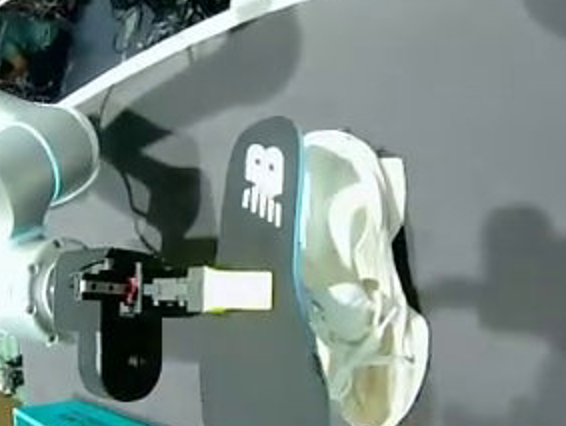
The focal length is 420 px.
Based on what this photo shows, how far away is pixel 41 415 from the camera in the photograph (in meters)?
0.554

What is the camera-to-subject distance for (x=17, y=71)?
7.196 ft

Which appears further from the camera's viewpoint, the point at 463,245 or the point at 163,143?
the point at 163,143

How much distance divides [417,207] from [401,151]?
6.4 cm

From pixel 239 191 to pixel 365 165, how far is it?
0.137 metres

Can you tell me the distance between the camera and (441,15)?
0.442m

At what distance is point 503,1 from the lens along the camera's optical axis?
0.404 metres

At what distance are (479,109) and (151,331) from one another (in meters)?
0.381

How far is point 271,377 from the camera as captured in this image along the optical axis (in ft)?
0.762

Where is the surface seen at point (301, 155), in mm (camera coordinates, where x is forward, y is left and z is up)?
(261, -11, 36)

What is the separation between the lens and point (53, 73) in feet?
7.864

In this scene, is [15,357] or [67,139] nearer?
[67,139]

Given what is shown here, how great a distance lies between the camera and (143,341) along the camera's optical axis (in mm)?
286

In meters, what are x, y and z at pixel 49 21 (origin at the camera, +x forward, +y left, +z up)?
(2.303, 1.492, 1.351)

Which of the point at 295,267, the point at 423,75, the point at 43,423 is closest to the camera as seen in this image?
the point at 295,267

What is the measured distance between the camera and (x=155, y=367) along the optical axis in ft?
0.965

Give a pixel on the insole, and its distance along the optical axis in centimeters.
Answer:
(271, 409), 22.7 centimeters

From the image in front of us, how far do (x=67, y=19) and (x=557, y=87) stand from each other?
3006mm
